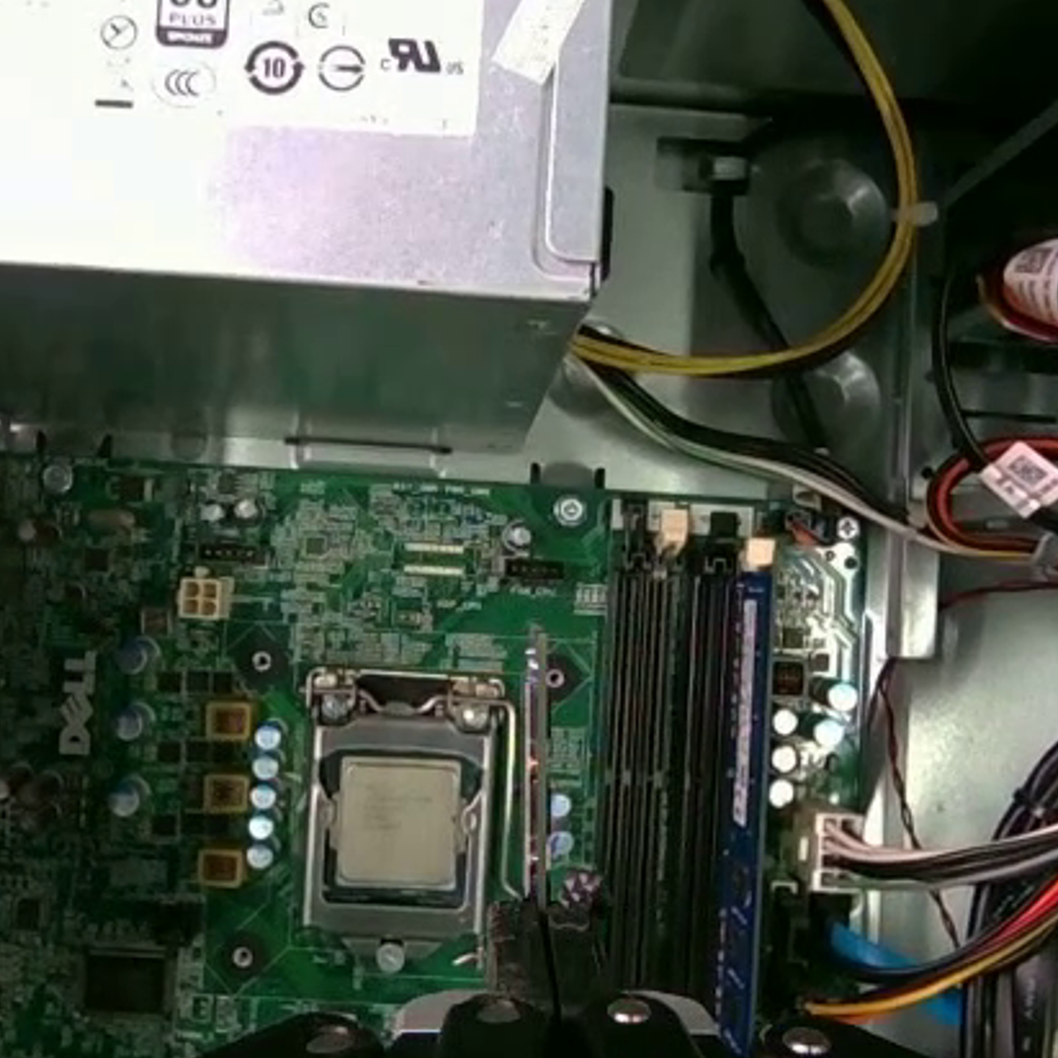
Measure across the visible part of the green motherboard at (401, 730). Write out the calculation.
Physical size: about 14.0 cm
Opposite edges: (385, 1029), (416, 479)
Apparent size = sqrt((416 - 385)^2 + (1029 - 479)^2) = 551 px
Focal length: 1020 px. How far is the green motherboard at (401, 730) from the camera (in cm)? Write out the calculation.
Depth = focal length * physical size / apparent size = 1020 * 14.0 / 551 = 25.9 cm
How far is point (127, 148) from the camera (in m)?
0.12
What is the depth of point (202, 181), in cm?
12.3
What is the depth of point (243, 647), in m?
0.26
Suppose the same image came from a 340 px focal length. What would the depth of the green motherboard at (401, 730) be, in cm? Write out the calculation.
Depth = focal length * physical size / apparent size = 340 * 14.0 / 551 = 8.6 cm
